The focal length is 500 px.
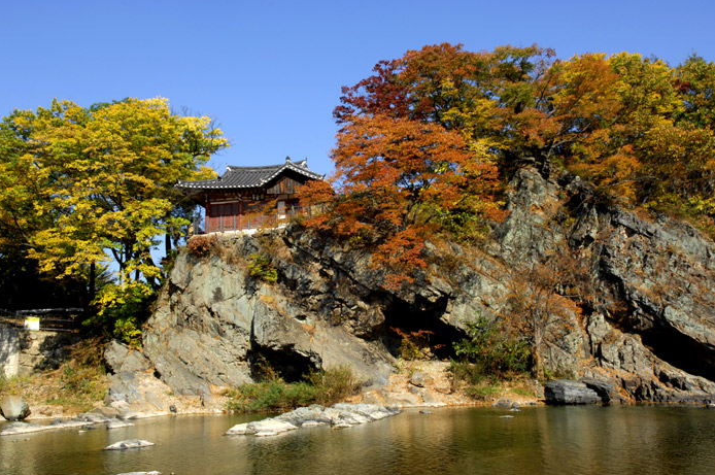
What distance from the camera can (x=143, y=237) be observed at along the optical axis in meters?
29.3

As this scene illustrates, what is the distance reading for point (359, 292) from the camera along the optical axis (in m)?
28.5

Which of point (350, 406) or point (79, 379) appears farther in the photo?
point (79, 379)

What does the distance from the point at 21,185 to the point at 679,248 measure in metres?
39.9

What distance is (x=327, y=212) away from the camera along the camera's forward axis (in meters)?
29.7

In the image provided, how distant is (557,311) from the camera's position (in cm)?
2783

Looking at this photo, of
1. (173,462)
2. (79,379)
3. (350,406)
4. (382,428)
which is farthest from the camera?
(79,379)

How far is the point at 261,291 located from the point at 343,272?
15.9 feet

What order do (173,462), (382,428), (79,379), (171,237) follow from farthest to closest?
(171,237) → (79,379) → (382,428) → (173,462)

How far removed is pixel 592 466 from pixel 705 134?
27.5m

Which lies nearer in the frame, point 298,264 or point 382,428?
point 382,428

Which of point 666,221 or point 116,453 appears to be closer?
point 116,453

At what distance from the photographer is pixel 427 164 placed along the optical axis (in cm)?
2856

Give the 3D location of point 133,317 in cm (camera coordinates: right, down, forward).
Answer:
(-1335, 479, 2959)

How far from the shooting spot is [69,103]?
33780 mm

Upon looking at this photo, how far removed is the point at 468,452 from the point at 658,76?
107ft

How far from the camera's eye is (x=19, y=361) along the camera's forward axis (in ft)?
93.0

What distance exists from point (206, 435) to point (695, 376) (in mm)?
24692

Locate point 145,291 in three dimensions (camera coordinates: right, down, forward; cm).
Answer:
(-1276, 323, 2994)

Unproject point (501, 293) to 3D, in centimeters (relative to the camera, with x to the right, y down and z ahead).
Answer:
(827, 320, 2859)

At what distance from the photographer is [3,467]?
1400cm

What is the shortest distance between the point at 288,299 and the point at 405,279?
6725 millimetres

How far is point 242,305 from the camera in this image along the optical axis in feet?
93.0
